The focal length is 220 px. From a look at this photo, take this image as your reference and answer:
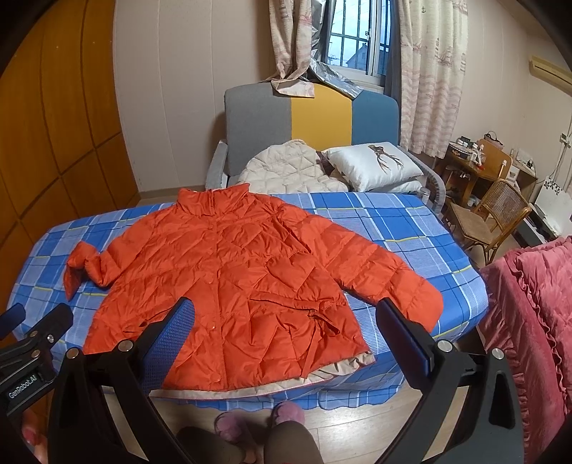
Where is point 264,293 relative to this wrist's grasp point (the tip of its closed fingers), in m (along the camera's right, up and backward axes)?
(-0.045, -0.071, -0.294)

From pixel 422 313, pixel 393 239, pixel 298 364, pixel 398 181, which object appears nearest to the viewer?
pixel 298 364

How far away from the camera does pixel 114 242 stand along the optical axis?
0.510 metres

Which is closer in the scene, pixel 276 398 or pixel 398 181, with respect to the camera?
pixel 276 398

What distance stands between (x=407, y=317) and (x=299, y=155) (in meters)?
0.984

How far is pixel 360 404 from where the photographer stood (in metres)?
0.655

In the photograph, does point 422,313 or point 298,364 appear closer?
point 298,364

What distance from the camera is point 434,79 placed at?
101.3 centimetres

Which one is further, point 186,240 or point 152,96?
point 152,96

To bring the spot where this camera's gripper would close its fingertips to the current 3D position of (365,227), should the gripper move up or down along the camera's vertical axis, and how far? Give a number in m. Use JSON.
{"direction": "up", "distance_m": 0.068}

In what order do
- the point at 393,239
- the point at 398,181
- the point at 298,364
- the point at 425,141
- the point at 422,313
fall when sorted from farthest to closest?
1. the point at 425,141
2. the point at 398,181
3. the point at 393,239
4. the point at 422,313
5. the point at 298,364

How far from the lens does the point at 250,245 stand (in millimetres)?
514

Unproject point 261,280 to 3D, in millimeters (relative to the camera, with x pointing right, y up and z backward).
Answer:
(-52, -86, -445)

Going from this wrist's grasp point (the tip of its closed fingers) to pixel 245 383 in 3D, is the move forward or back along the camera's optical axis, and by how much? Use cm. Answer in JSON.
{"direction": "forward", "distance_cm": 14.9}

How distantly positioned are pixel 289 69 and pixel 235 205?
3.399 feet

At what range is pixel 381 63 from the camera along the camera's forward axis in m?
1.192

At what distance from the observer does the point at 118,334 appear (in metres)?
0.306

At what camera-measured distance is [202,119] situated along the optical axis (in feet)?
4.489

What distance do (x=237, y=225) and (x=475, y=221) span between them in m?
1.441

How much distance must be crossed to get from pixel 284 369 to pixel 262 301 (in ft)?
0.481

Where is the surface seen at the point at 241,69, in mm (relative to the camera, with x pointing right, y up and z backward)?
(-307, 1151, -1157)

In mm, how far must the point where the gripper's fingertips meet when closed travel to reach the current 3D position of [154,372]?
87

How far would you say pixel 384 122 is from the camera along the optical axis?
123.6 cm

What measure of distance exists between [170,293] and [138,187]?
180.2 centimetres

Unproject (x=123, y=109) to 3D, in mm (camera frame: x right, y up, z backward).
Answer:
(-1296, 1025, -1149)

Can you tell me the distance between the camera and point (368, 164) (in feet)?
3.284

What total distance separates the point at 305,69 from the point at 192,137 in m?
0.967
